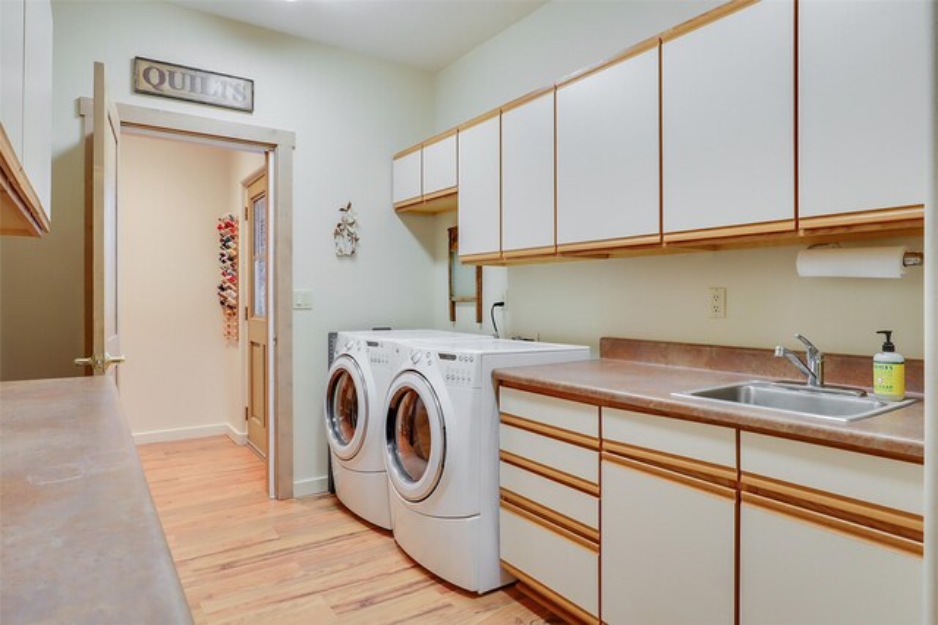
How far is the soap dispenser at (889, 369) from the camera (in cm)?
149.3
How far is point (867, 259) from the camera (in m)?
1.492
